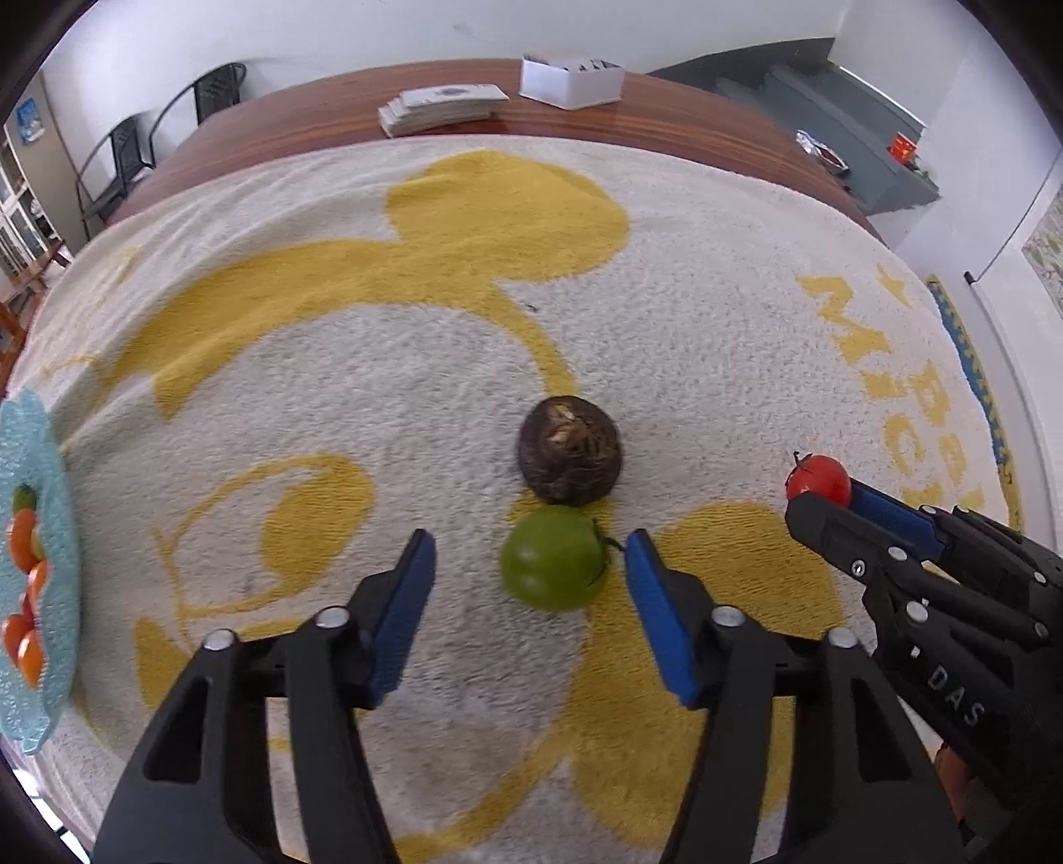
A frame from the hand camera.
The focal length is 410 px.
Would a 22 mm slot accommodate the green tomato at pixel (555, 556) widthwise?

nope

